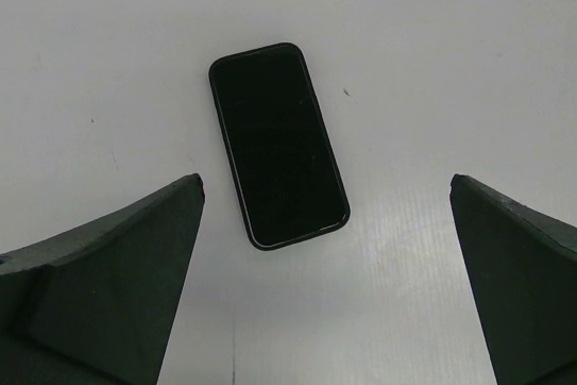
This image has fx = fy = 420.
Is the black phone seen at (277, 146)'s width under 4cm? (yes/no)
No
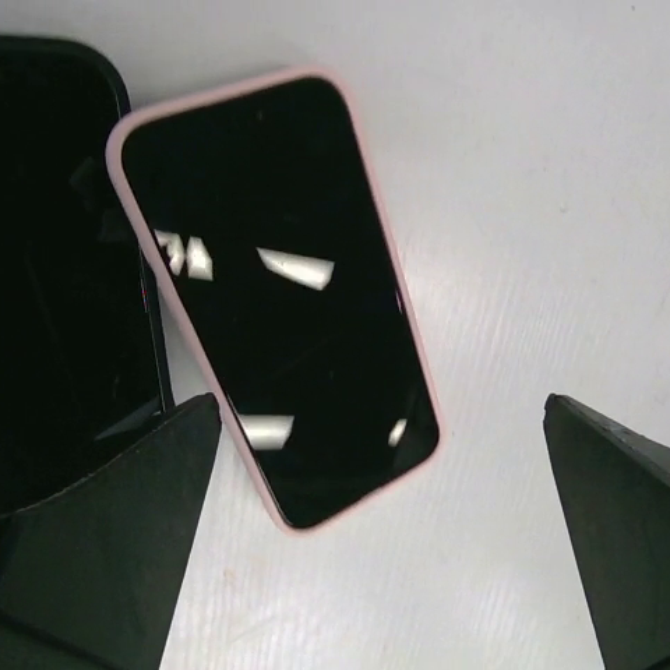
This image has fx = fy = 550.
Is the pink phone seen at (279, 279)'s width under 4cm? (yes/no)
No
